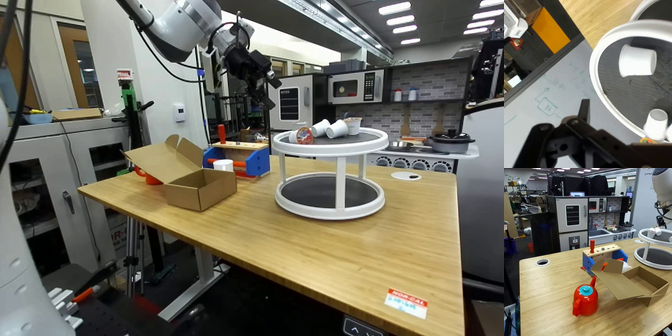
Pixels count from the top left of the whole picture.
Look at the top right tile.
Query: What's the span of the cup at x=656, y=124 along its longest direction?
Result: 0.066 m
Query: Ignore everything else; how wide is the cup at x=656, y=124?
Result: 0.043 m
Query: depth from camera for the cup at x=656, y=124
Result: 0.332 m
